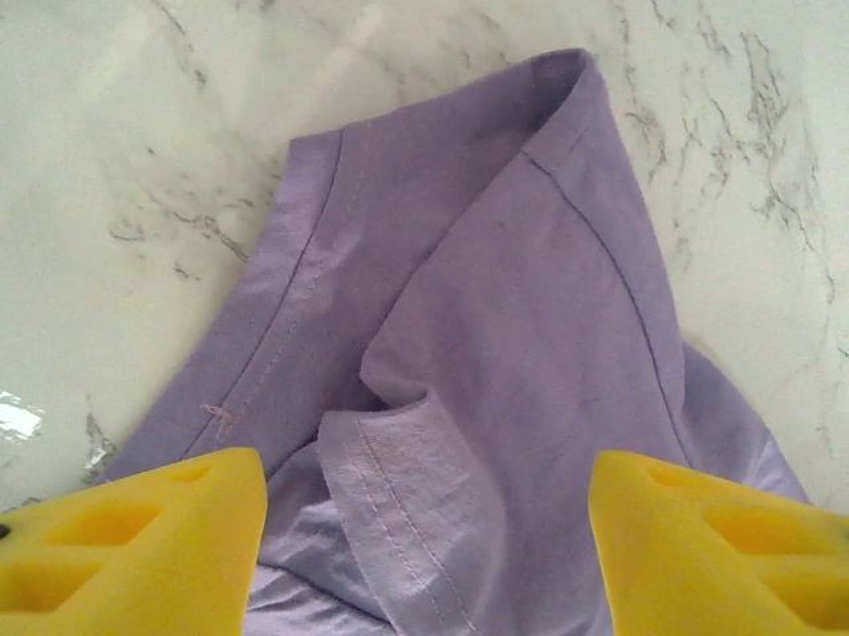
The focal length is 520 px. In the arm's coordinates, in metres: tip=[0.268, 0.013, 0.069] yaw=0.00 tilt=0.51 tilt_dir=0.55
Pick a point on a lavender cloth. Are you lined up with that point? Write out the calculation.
Lavender cloth: at (446, 327)
Spot straight below the gripper: (380, 421)
Offset right in the image: about 0.028 m
Offset up in the image: about 0.013 m
Image right, in the arm's axes = (cos(yaw), sin(yaw)) = (cos(0.00), sin(0.00)) = (1.000, 0.000)
Image up, in the arm's axes = (-sin(yaw), cos(yaw)) = (0.000, 1.000)
Move = offset right * image right + offset up * image up = 0.028 * (1.000, 0.000) + 0.013 * (0.000, 1.000) = (0.028, 0.013) m
Target = tip + move = (0.268, 0.013) + (0.028, 0.013) = (0.296, 0.026) m
Length of the move = sqrt(0.028^2 + 0.013^2) = 0.031 m
Lined up (within 0.02 m)? 0.031 >= 0.02, so no
